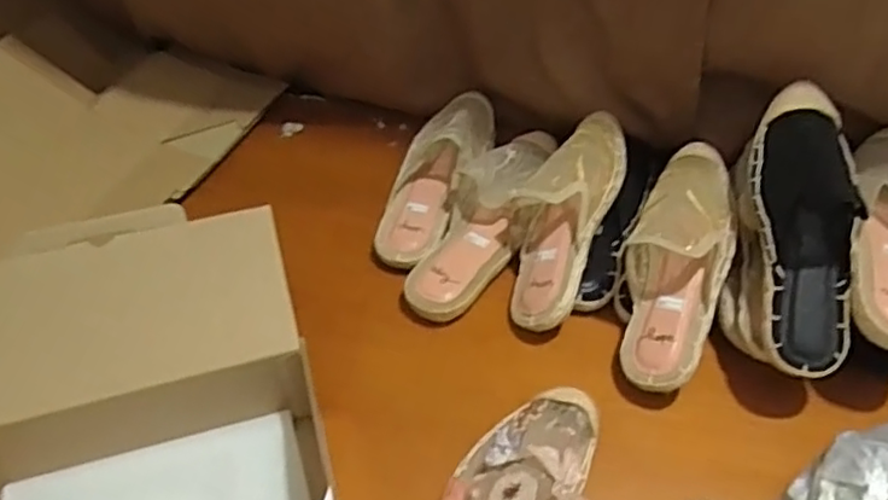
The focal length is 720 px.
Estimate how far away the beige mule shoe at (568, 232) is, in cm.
69.1
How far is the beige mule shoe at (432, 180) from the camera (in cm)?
77.8
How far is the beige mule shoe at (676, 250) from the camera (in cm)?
64.0
